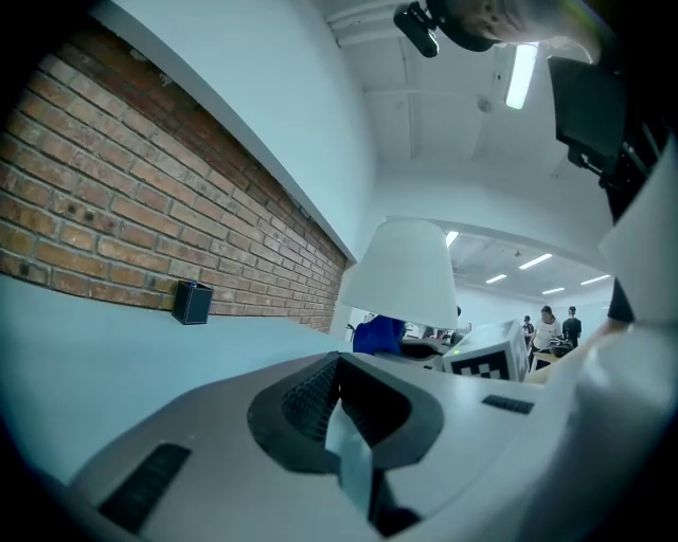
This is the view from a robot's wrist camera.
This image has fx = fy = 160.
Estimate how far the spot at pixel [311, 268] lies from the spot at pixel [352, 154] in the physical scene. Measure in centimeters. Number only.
106.1
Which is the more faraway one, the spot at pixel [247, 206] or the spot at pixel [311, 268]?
spot at pixel [311, 268]
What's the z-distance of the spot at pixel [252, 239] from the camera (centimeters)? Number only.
68.8
